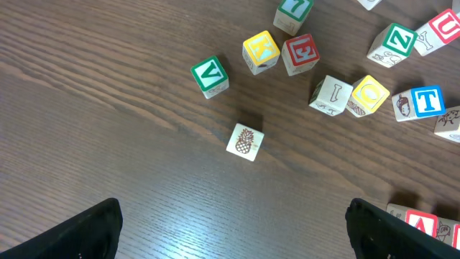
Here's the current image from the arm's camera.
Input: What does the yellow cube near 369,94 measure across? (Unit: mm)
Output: 39 mm
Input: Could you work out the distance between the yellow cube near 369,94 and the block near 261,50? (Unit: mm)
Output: 119 mm
